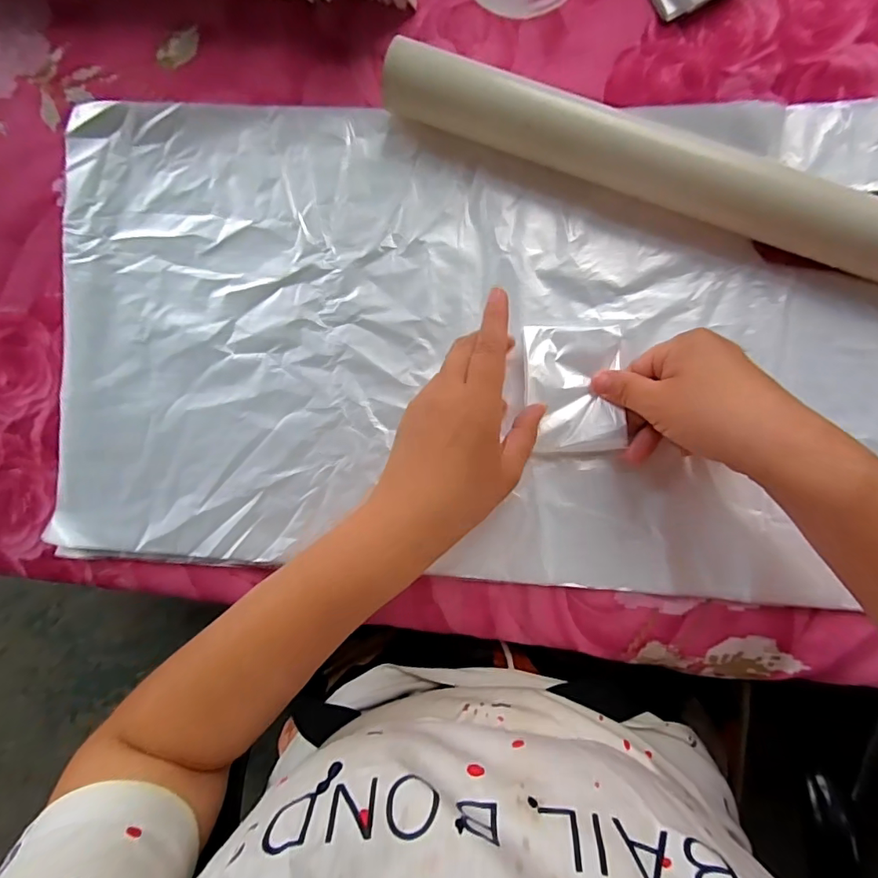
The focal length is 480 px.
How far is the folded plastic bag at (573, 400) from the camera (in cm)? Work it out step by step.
Edge pixels: (574, 327), (574, 455)
Real size ≈ 8.2 cm
Size in pixels = 455 - 327 = 128 px
Distance from the camera = focal length · real size / size in pixels = 480 · 8.2 / 128 = 30.7 cm
